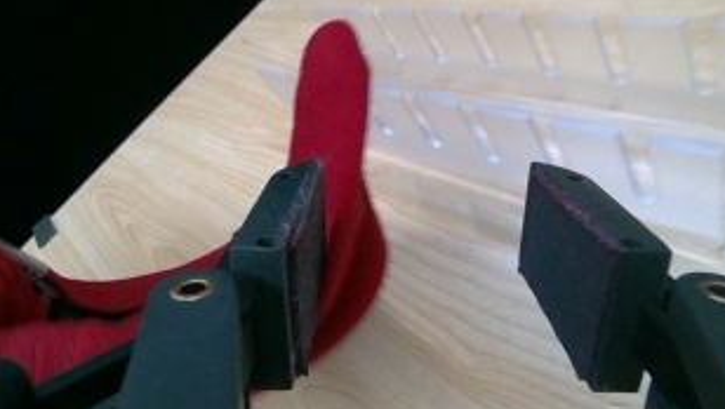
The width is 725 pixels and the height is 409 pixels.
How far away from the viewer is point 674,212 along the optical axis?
0.205 meters

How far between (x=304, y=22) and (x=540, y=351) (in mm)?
413

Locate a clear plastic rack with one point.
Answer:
[594, 102]

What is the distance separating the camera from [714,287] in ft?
0.224

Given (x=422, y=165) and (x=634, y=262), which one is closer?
(x=634, y=262)

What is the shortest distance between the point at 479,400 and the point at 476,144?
122 mm

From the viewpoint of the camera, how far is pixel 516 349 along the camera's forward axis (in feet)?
0.763

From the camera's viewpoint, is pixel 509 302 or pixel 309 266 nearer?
pixel 309 266

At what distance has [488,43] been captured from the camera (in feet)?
0.959

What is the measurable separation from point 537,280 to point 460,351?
15.1 centimetres

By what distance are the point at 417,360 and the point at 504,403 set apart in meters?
0.047

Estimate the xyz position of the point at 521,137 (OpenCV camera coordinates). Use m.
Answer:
(0.072, -0.030, 0.227)

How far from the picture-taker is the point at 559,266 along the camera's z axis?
9.0cm

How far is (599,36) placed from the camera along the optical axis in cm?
23.7

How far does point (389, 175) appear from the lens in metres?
0.335

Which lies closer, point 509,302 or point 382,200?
point 509,302

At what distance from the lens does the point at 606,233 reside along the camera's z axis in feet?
0.248

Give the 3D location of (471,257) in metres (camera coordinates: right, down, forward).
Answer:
(0.058, 0.028, 0.269)
